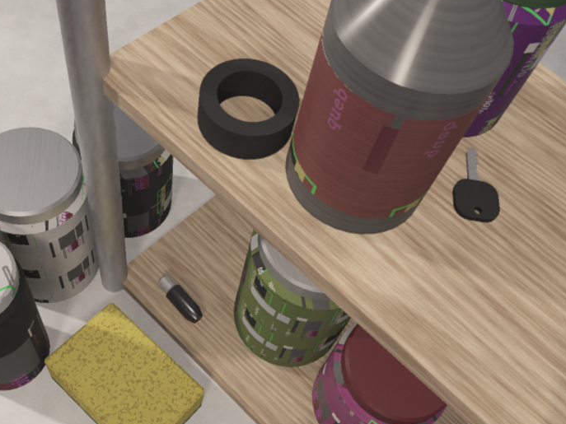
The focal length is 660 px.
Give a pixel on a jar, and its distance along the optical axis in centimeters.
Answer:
[371,397], 42.1 centimeters

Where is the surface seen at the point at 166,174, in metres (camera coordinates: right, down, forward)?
(-0.092, -0.030, 0.520)

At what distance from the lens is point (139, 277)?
21.43 inches

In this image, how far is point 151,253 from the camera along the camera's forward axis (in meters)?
0.557

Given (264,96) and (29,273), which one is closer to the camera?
(264,96)

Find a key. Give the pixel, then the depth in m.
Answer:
[475, 194], 0.329 m

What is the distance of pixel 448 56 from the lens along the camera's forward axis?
222 millimetres

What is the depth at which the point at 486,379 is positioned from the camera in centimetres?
28.3

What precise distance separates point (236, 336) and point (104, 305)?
0.368 ft

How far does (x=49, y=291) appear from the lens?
0.509 m

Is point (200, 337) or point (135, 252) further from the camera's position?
point (135, 252)

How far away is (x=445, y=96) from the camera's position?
0.228m

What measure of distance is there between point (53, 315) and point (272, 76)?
308 mm

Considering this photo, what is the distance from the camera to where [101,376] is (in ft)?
1.548

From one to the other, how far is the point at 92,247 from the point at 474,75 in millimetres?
359

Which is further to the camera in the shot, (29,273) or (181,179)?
(181,179)

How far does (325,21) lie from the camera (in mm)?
248

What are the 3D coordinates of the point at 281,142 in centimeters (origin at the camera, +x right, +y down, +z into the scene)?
(-0.1, -3.4, 32.1)

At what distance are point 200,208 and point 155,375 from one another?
165 mm
